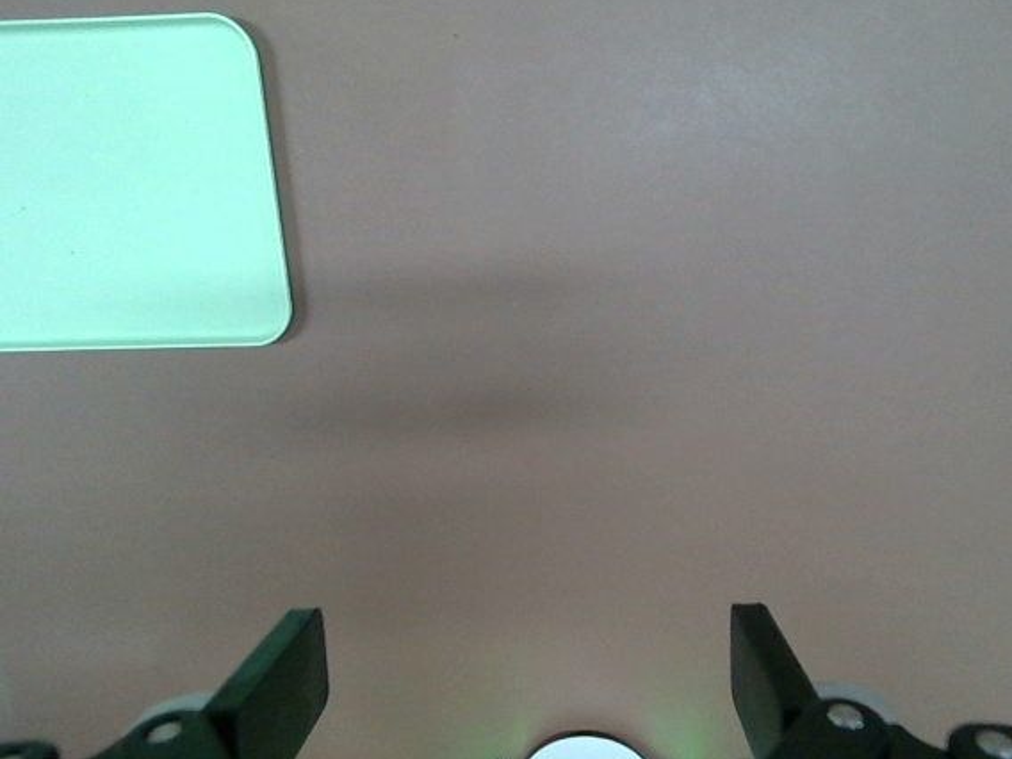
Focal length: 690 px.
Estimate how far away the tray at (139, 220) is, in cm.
56.5
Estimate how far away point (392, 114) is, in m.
0.55
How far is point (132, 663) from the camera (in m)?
0.70
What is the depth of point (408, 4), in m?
0.53
